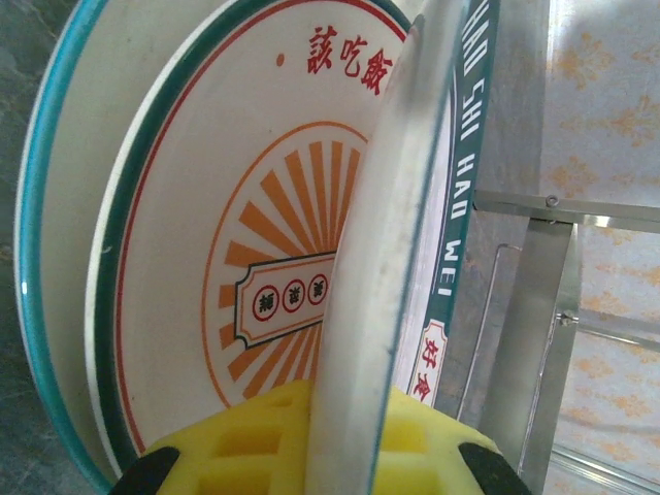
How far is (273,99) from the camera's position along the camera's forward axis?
0.115 metres

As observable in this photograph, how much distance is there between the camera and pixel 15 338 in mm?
85

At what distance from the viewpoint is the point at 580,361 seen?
693 mm

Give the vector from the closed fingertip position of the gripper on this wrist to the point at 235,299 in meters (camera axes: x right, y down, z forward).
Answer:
(-0.027, -0.020, 0.024)

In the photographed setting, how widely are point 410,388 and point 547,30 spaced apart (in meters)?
0.449

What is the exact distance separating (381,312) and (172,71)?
0.226ft

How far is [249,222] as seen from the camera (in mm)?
117

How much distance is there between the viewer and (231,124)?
10.6cm

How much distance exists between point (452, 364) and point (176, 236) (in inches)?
11.72

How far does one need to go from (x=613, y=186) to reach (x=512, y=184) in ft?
0.627

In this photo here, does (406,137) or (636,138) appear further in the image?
(636,138)

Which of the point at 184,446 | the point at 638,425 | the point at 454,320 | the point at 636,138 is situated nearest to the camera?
the point at 184,446

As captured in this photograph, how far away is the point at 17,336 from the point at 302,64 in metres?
0.099

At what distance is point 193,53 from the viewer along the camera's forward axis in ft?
0.295

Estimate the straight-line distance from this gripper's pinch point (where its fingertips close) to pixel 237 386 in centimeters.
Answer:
4.1

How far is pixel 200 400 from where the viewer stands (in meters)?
0.113

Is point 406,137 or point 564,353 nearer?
point 406,137

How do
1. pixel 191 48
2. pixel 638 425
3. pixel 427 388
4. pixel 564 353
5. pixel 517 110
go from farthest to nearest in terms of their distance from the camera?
1. pixel 638 425
2. pixel 564 353
3. pixel 517 110
4. pixel 427 388
5. pixel 191 48

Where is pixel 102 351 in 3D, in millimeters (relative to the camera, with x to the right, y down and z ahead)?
(-46, 21, 83)

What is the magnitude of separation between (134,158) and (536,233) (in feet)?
0.960

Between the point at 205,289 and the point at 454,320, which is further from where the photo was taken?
the point at 454,320

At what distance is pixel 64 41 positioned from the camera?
6.7 cm

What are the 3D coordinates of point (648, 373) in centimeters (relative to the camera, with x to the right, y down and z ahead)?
(50.9, 19.7, 63.3)

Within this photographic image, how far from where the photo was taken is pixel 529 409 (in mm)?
263

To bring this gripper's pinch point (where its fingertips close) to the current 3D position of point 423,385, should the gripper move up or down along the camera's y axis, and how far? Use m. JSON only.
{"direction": "down", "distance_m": 0.026}

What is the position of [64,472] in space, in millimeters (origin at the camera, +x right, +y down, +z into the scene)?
(-63, 55, 98)

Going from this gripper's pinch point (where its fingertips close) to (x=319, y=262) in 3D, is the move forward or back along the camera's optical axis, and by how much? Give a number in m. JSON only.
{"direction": "forward", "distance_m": 0.051}
